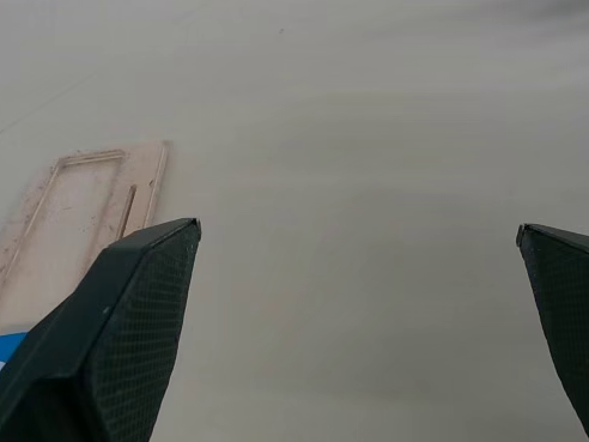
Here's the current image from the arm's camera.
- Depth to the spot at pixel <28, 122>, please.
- 0.270 meters
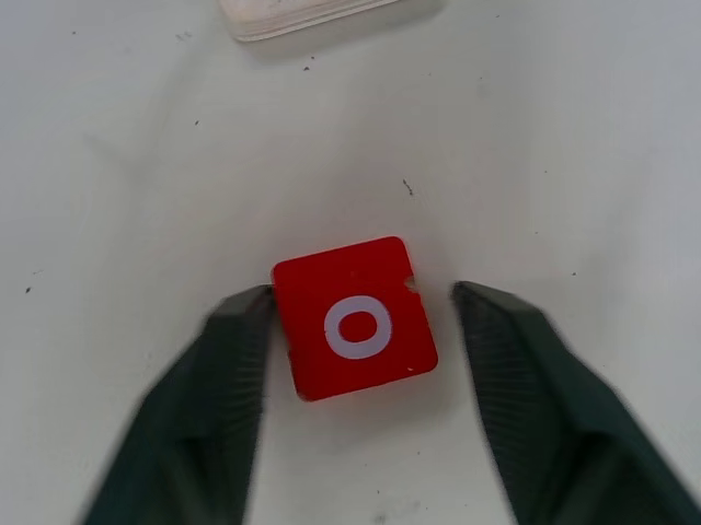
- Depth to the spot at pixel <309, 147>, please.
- 0.113 meters
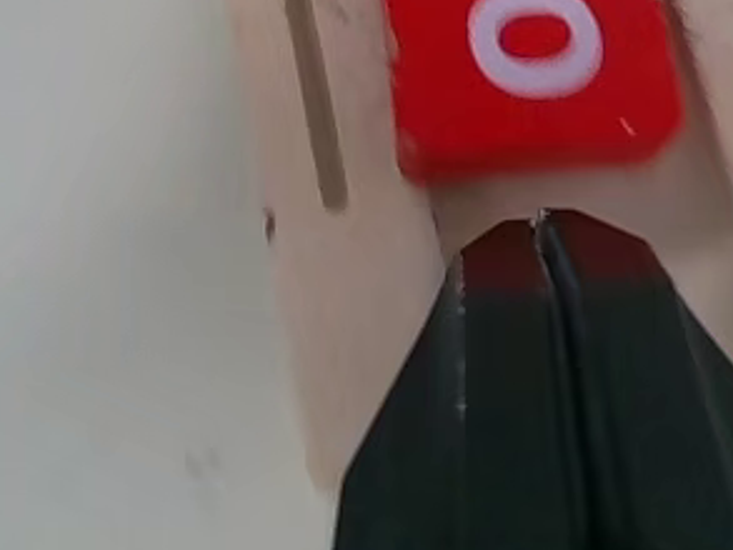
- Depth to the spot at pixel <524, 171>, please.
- 0.100 meters
